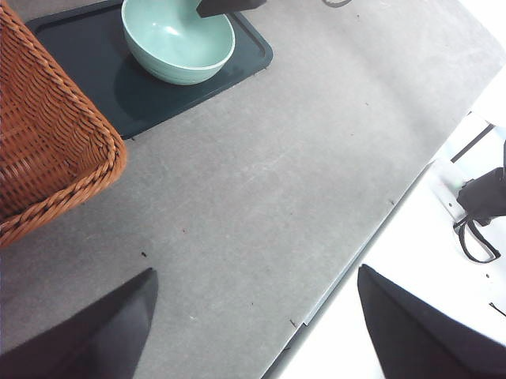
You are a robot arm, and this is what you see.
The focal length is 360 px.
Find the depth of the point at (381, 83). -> around 0.580 metres
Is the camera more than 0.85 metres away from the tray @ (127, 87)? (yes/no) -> no
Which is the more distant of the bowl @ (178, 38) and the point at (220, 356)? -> the bowl @ (178, 38)
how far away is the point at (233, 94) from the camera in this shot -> around 0.455 metres
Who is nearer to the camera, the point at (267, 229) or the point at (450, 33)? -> the point at (267, 229)
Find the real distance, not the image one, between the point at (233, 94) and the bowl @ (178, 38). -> around 0.095 metres
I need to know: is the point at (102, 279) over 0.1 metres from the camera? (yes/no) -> yes
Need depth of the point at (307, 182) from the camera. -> around 0.437 metres
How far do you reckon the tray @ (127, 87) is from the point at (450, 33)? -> around 0.674 metres
